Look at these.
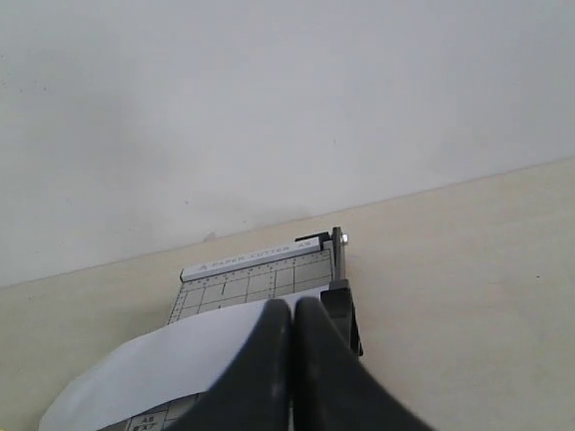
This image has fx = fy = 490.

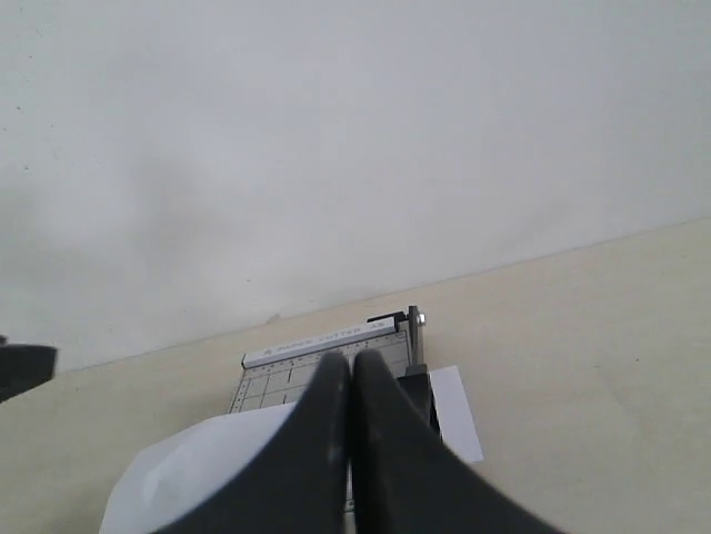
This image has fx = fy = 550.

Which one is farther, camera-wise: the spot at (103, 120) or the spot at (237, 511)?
the spot at (103, 120)
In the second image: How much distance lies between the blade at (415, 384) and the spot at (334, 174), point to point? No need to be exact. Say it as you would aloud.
twenty-eight centimetres
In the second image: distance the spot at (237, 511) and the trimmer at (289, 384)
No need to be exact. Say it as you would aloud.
forty-seven centimetres
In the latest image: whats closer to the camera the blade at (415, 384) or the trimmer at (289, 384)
the blade
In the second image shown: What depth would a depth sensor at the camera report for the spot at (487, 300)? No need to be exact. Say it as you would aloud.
sixty-two centimetres
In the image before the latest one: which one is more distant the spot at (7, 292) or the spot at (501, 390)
the spot at (7, 292)
